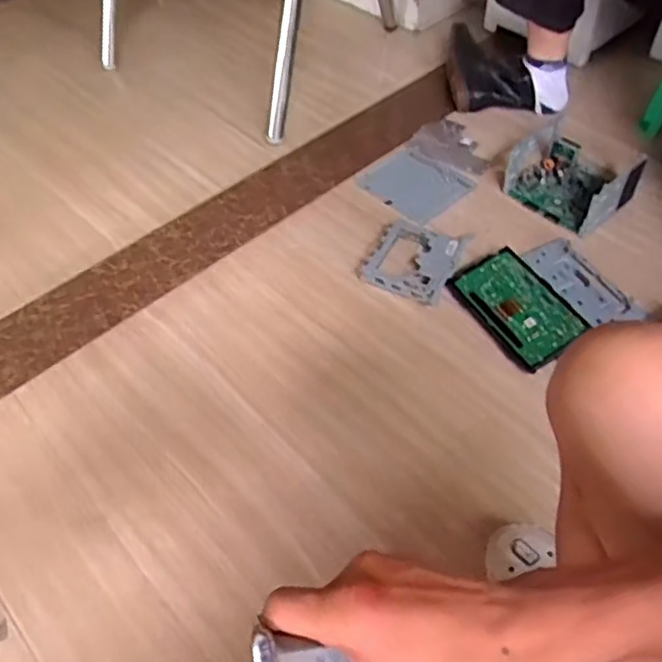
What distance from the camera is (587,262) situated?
3.437 ft

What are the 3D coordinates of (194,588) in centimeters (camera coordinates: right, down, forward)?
(-16.1, 30.4, 75.3)

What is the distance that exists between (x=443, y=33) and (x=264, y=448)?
110.2cm

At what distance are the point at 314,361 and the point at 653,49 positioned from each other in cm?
98.4

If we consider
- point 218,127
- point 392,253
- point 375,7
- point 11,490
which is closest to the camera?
point 11,490

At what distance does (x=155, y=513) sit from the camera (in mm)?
812

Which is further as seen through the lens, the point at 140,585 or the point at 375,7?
the point at 375,7

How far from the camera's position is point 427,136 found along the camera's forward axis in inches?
49.13

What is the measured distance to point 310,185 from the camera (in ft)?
3.98

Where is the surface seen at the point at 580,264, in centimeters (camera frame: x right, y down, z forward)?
(40.9, -11.0, 104.5)

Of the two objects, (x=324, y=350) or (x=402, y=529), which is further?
(x=324, y=350)

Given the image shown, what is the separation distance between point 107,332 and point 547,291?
0.69 m

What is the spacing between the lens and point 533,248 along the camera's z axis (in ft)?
3.53

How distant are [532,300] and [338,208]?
396mm

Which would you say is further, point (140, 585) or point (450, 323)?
point (450, 323)

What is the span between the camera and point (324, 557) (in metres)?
0.77

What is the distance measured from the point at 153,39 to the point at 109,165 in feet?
1.72

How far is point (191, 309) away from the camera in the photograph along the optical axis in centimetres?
102.4

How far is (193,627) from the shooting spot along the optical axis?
0.73 metres

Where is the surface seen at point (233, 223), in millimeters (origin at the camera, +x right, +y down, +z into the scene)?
(-176, -196, 1154)

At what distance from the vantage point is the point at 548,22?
3.772ft

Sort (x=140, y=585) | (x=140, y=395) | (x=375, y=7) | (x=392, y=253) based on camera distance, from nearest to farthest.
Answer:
(x=140, y=585)
(x=140, y=395)
(x=392, y=253)
(x=375, y=7)

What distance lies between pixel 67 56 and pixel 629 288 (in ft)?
4.67
